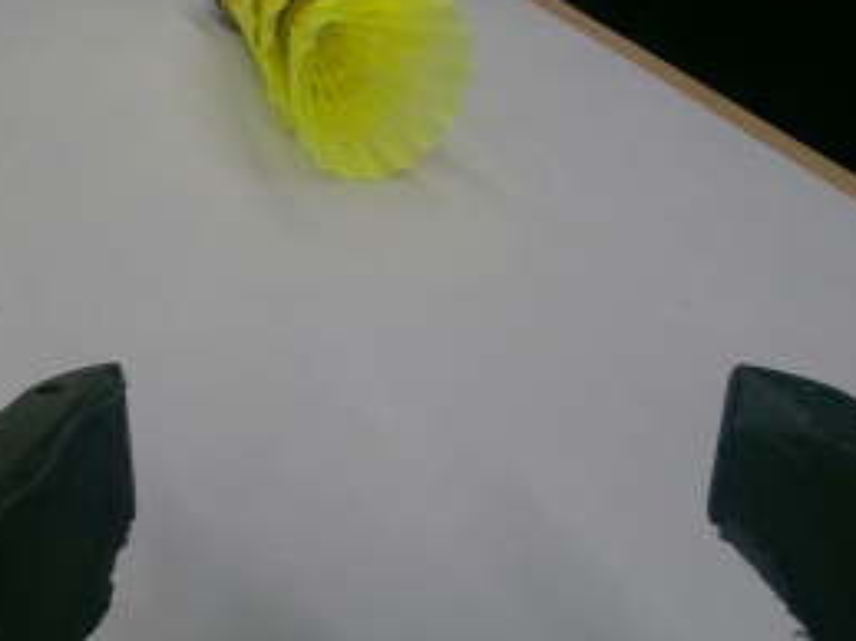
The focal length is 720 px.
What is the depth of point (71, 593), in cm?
7.7
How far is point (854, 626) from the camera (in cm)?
7.3
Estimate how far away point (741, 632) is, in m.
0.16
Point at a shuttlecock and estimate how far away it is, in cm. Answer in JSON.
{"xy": [355, 44], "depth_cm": 25.9}
